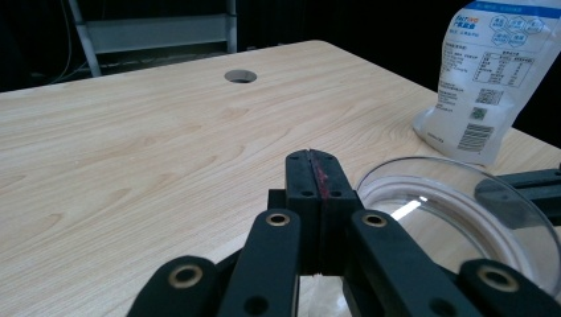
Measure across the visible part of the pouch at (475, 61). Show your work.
Actual span ≈ 9.3 cm
Edge pixels: (443, 42), (531, 95)
Span in pixels = √((531 − 443)² + (95 − 42)²) = 103 px
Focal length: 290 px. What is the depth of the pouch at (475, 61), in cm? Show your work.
Distance from the camera = focal length × actual span / span in pixels = 290 × 9.3 / 103 = 26.2 cm
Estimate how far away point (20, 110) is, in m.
0.32
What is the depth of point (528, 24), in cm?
24.4
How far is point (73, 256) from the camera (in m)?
0.20
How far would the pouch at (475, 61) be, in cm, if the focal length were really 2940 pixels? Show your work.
Distance from the camera = focal length × actual span / span in pixels = 2940 × 9.3 / 103 = 265.5 cm
